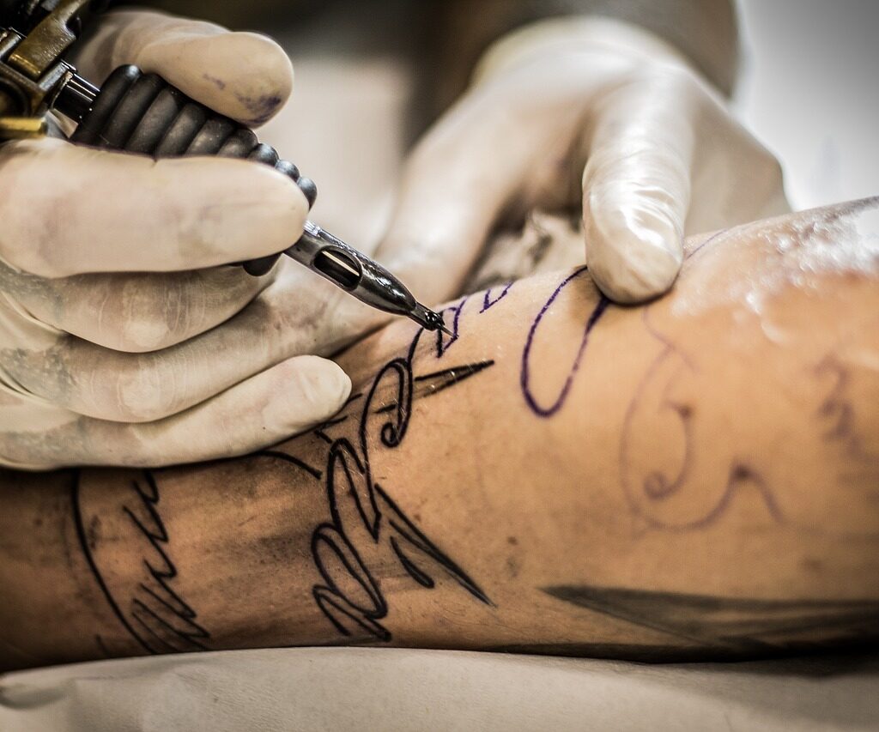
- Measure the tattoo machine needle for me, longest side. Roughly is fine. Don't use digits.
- Ninety-five millimetres.
